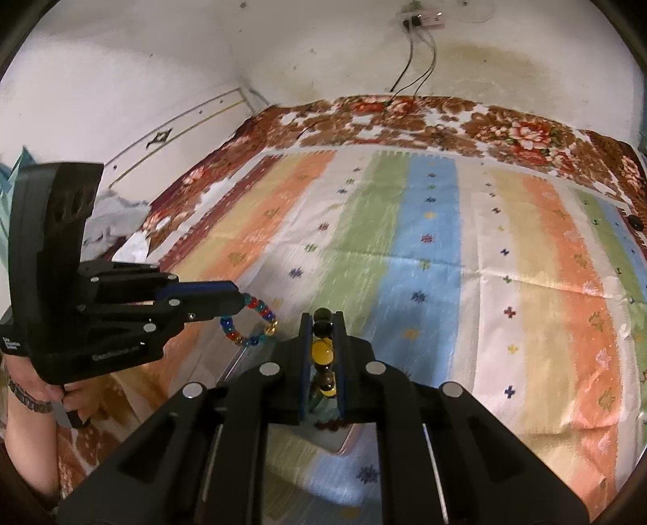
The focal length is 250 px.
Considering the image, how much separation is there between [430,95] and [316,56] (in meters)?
0.554

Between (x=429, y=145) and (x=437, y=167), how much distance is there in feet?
0.509

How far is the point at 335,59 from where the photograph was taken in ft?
2.801

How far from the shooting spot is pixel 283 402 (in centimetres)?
6.7

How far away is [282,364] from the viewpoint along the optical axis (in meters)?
0.083

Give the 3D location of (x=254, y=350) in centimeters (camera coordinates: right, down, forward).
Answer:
(-8.1, 10.5, 27.1)

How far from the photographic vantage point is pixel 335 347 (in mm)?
93

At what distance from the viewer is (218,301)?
0.144 meters

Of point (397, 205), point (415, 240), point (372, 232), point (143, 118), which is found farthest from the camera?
point (143, 118)

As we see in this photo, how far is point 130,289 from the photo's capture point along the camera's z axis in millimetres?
134

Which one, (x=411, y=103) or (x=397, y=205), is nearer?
(x=397, y=205)

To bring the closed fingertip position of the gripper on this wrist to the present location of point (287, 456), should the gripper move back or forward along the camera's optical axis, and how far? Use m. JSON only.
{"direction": "forward", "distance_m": 0.075}

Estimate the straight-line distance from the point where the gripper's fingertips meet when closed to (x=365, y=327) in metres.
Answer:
0.193

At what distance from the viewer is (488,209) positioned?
1.337 feet

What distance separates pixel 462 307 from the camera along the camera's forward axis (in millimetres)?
293

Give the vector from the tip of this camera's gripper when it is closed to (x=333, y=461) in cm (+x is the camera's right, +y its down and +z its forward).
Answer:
(0.9, 17.0, 6.5)

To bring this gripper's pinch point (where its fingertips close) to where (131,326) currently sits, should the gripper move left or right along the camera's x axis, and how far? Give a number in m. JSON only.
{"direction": "left", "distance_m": 0.097}

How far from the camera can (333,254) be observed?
1.337 ft

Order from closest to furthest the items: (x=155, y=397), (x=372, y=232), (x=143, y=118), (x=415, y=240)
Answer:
1. (x=155, y=397)
2. (x=415, y=240)
3. (x=372, y=232)
4. (x=143, y=118)

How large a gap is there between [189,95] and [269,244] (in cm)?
100.1

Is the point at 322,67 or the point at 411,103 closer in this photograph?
the point at 411,103

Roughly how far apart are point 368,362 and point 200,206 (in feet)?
2.260

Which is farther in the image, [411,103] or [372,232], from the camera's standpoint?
[411,103]

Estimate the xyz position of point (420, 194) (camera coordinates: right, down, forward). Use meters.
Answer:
(0.203, -0.142, 0.480)

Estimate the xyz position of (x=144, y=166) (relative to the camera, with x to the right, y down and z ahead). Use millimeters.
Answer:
(-713, -382, 751)

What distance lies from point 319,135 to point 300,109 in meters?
0.337

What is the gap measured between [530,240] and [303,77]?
1181 millimetres
